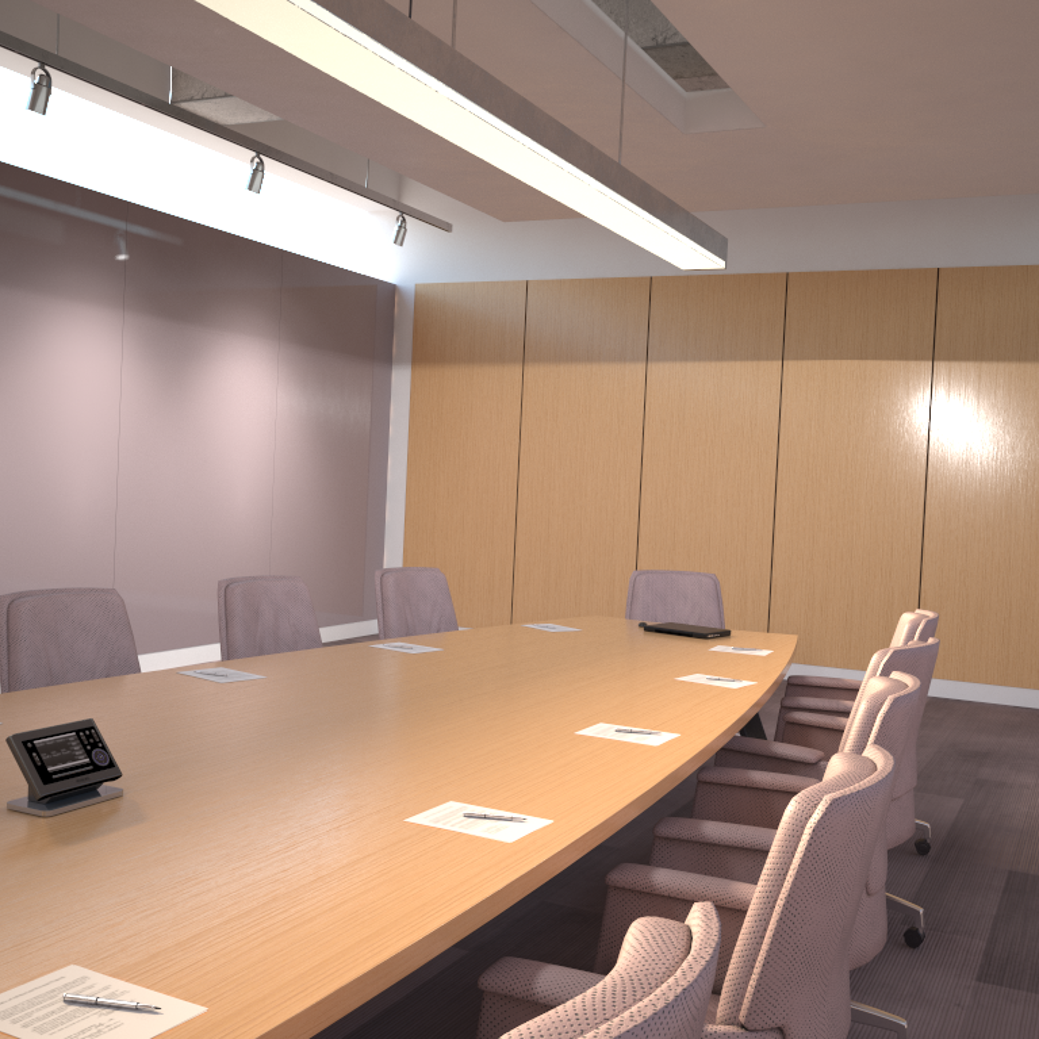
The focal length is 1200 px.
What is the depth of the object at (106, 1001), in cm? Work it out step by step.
Endpoints: (62, 998), (161, 1008)
Actual size ≈ 11.7 cm
Size in the image = √((161 - 62)² + (1008 - 998)²) = 100 px
Distance from the camera = focal length × actual size / size in the image = 1200 × 11.7 / 100 = 140.4 cm
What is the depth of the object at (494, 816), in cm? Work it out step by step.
Endpoints: (463, 814), (525, 819)
Actual size ≈ 11.8 cm
Size in the image = √((525 - 463)² + (819 - 814)²) = 62 px
Distance from the camera = focal length × actual size / size in the image = 1200 × 11.8 / 62 = 228.4 cm
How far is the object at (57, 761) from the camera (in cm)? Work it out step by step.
Endpoints: (20, 767), (119, 768)
Actual size ≈ 18.8 cm
Size in the image = √((119 - 20)² + (768 - 767)²) = 99 px
Distance from the camera = focal length × actual size / size in the image = 1200 × 18.8 / 99 = 227.9 cm
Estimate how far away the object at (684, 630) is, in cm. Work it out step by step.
Endpoints: (639, 624), (730, 635)
Actual size ≈ 40.8 cm
Size in the image = √((730 - 639)² + (635 - 624)²) = 92 px
Distance from the camera = focal length × actual size / size in the image = 1200 × 40.8 / 92 = 532.2 cm
